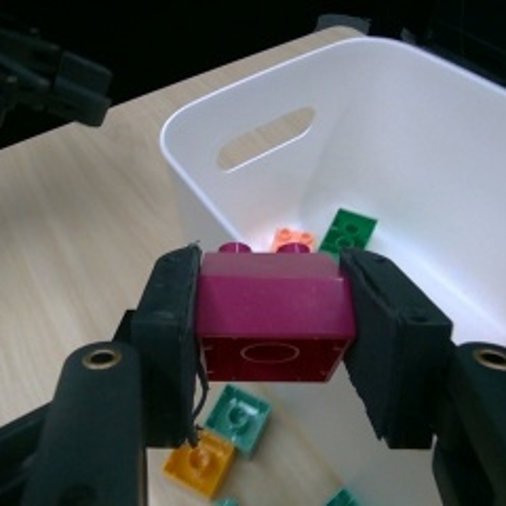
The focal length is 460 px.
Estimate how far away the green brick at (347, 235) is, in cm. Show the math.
True size ~ 3.0 cm
Opposite edges: (329, 226), (365, 244)
Size in the image = sqrt((365 - 329)**2 + (244 - 226)**2) = 40 px
Depth = focal length * true size / size in the image = 460 * 3.0 / 40 = 34.5 cm
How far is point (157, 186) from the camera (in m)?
0.432
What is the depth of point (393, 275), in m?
0.087
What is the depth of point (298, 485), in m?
0.268
